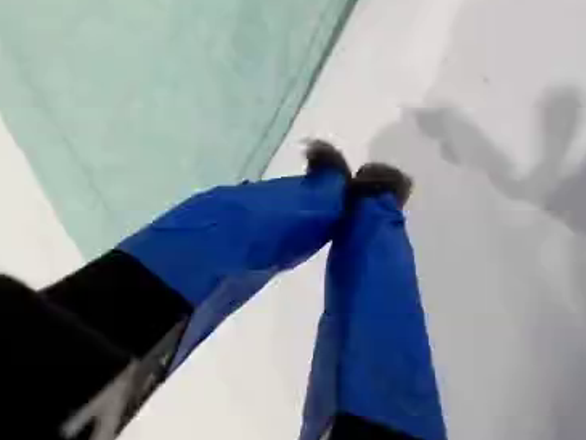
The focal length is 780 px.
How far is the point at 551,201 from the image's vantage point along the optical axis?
13.8 cm

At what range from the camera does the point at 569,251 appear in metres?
0.14

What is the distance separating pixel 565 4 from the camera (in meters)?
0.13

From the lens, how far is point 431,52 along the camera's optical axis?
15.3cm

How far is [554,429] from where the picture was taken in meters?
0.14

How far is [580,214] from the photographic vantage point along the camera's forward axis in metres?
0.14

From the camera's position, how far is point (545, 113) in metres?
0.14

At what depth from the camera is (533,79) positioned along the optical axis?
5.43 inches

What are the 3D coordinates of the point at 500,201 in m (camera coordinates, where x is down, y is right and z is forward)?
(-0.003, 0.039, 0.146)

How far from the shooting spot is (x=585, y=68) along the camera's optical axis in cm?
13.1
